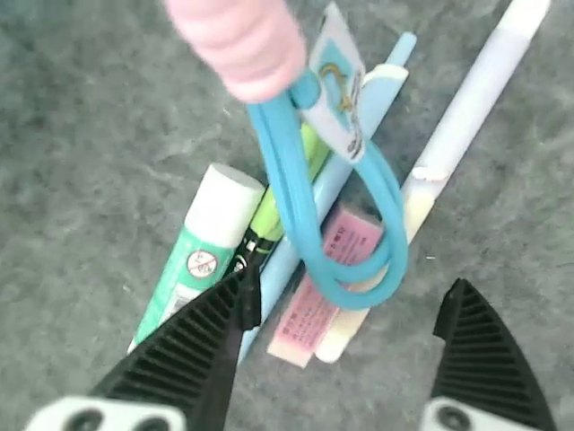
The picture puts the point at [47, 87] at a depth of 13.9 centimetres.
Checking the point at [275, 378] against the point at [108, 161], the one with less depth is the point at [108, 161].
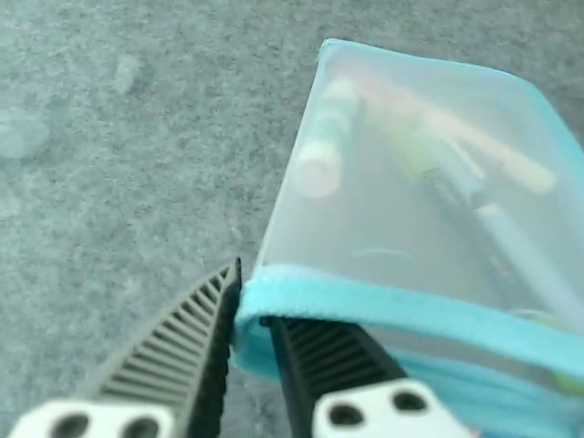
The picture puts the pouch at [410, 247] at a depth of 20.4 centimetres.
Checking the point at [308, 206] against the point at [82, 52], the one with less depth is the point at [308, 206].
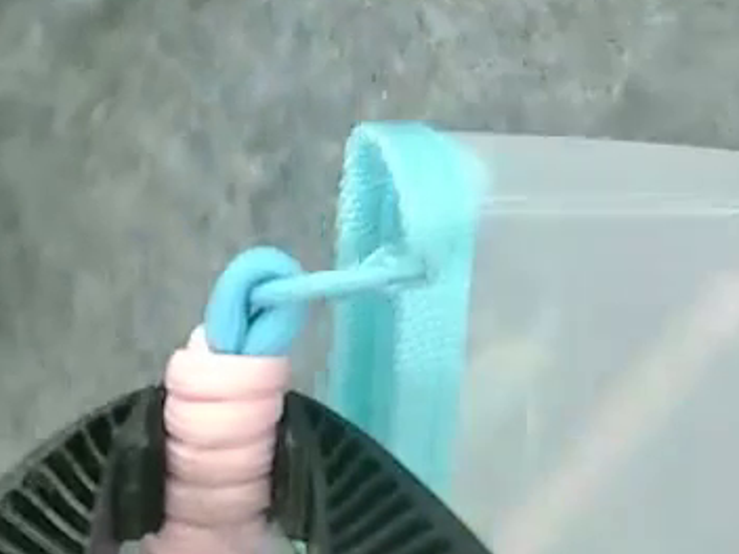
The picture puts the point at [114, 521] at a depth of 11.3 centimetres.
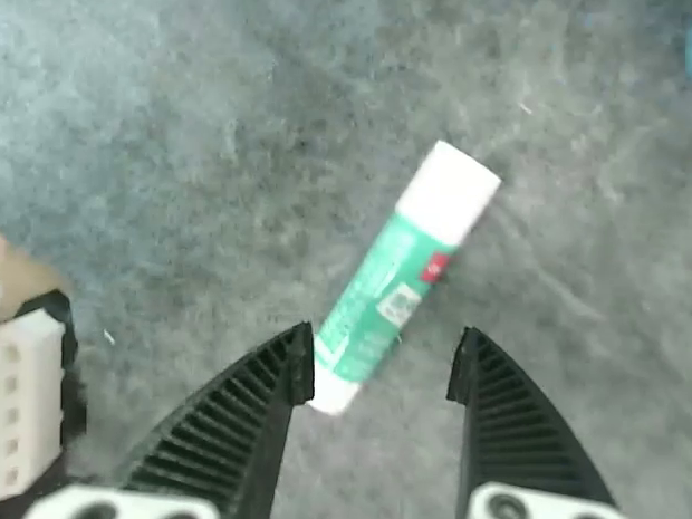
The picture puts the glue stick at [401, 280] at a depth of 13.7 centimetres.
